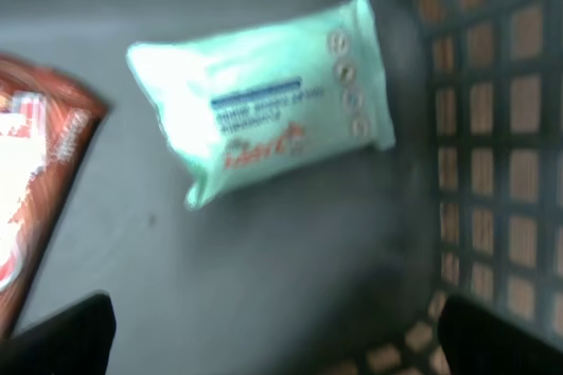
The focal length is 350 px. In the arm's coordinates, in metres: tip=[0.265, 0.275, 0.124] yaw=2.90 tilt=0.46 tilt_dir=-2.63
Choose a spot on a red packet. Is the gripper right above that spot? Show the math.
Red packet: pixel (32, 115)
Spot straight below the gripper: (207, 223)
Offset right in the image ≈ -0.076 m
Offset up in the image ≈ 0.057 m
Image right, in the arm's axes = (cos(yaw), sin(yaw)) = (cos(2.90), sin(2.90)) = (-0.971, 0.239)
Image up, in the arm's axes = (-sin(yaw), cos(yaw)) = (-0.239, -0.971)
Move = offset right · image right + offset up · image up = -0.076 · (-0.971, 0.239) + 0.057 · (-0.239, -0.971) = (0.060, -0.074) m
Goal = tip + move = (0.265, 0.275) + (0.060, -0.074) = (0.325, 0.201) m
Distance to move = √(0.060² + (-0.074)²) = 0.095 m
Lined up (within 0.02 m)? 0.095 ≥ 0.02, so no
